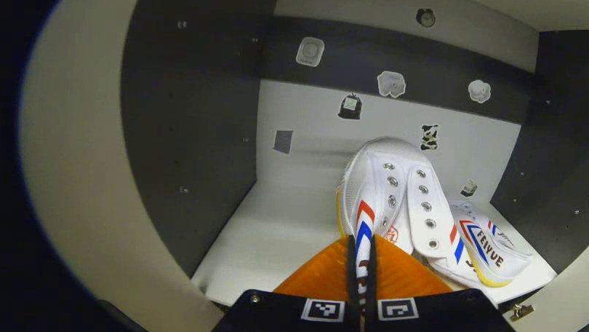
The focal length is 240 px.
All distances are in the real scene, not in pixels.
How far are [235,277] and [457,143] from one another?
391 mm

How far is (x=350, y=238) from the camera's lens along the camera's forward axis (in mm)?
135

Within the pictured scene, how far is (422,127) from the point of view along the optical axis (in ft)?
1.037

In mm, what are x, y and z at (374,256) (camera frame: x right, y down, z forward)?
(38, 56, 110)

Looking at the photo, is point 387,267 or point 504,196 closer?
point 387,267

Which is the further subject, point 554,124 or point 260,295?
point 554,124

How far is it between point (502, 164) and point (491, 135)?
3.28 inches

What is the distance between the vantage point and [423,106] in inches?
11.79

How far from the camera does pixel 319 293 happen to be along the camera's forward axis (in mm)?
86

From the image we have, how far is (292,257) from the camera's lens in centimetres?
26.0

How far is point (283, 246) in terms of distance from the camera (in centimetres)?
27.8

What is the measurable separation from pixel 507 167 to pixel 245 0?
52.7 cm

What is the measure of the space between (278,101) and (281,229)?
20.8 centimetres

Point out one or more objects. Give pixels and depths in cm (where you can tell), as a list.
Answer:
- open shoe cabinet (201, 87): 18.3 cm
- shelf (274, 226): 31.5 cm
- white shoe (385, 189)

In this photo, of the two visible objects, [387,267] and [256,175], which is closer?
[387,267]

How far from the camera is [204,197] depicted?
23.7 centimetres

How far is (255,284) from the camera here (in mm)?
216

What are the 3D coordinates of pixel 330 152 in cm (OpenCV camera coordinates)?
(5.7, -2.4, 36.7)
